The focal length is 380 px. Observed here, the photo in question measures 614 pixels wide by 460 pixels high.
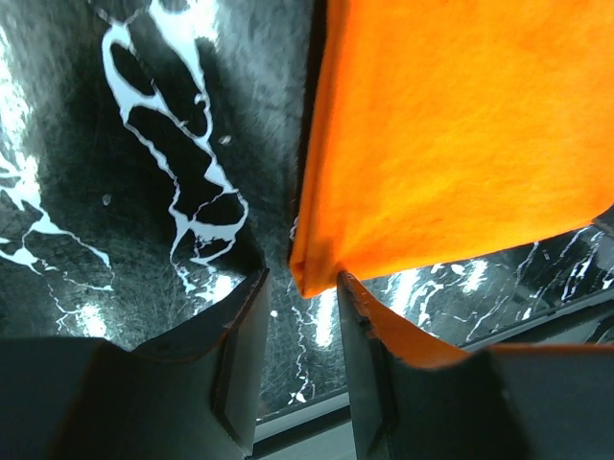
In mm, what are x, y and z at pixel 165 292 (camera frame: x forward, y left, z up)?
(137, 52, -22)

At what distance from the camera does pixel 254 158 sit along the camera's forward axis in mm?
123

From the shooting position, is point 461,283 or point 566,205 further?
point 461,283

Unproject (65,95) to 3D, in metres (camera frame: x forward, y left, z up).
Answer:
(0.092, 0.060, 0.034)

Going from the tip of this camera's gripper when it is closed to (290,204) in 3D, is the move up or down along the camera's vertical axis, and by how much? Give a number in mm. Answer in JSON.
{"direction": "up", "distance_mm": 30}

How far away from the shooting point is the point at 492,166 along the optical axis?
0.505 feet

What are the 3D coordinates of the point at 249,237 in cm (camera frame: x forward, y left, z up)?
(13.9, 2.2, -0.1)

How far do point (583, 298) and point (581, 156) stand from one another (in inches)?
8.54

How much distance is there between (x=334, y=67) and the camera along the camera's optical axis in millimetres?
110

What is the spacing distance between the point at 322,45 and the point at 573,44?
97mm

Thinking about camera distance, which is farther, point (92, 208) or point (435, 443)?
point (92, 208)

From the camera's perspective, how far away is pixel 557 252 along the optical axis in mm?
255

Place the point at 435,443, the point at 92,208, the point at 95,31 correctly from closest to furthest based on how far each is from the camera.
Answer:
the point at 435,443 → the point at 95,31 → the point at 92,208

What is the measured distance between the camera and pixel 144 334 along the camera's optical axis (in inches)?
5.62

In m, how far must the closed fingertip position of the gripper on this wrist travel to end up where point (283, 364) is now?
0.07

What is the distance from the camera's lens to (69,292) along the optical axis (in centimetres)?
12.1

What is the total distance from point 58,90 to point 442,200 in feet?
0.44

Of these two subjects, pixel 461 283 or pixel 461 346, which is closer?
pixel 461 283

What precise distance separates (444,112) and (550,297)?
23.5 centimetres

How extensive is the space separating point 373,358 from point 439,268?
0.14 metres

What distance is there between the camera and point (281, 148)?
0.409 ft

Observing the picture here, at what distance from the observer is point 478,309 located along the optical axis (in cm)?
25.0

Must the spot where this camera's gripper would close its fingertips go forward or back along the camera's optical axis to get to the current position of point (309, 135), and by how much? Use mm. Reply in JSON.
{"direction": "back", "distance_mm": 23}

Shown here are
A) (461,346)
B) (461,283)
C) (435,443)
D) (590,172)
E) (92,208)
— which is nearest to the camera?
(435,443)

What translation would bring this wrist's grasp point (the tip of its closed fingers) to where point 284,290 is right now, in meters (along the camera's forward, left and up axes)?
(0.013, 0.008, -0.006)

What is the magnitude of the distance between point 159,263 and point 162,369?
9.1cm

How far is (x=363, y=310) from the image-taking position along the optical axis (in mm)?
103
